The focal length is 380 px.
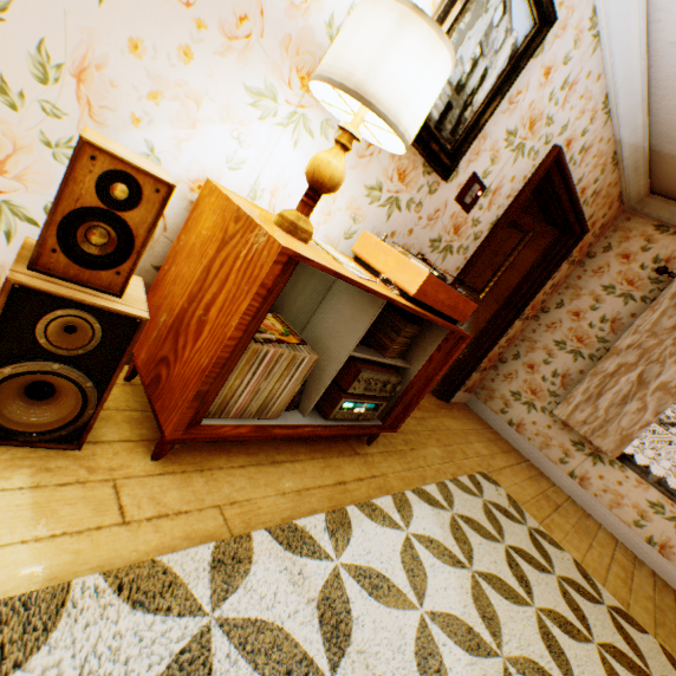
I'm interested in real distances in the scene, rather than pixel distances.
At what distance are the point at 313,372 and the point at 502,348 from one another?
12.0ft

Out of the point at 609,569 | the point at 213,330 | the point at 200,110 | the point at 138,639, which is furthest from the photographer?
the point at 609,569

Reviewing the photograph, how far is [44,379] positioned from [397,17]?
155 centimetres

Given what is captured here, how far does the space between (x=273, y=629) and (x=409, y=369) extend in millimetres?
1549

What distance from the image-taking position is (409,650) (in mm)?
1399

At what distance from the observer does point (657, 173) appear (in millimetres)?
3844

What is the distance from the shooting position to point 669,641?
277cm

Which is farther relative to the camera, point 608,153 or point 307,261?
point 608,153

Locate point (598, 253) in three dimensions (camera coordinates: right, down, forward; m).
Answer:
(3.09, -1.02, 4.57)

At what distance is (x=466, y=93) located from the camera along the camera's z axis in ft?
6.66

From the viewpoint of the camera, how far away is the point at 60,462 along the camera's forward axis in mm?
1228

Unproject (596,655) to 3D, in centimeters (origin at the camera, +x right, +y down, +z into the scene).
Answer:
(131, 161, 204)

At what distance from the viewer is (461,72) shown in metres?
1.93

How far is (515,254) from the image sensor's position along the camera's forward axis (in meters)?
4.20

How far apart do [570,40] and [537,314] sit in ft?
10.5

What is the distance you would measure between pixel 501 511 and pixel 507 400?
230cm

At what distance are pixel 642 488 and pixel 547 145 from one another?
3.54m

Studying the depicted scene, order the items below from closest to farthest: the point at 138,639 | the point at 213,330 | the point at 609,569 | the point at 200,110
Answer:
the point at 138,639
the point at 213,330
the point at 200,110
the point at 609,569

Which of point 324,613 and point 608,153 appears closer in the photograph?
point 324,613

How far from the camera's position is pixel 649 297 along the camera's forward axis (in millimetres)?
4211

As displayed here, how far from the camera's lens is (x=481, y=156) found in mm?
2444

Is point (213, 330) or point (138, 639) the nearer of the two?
point (138, 639)

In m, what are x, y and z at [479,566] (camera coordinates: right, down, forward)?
(0.75, 1.22, 2.10)
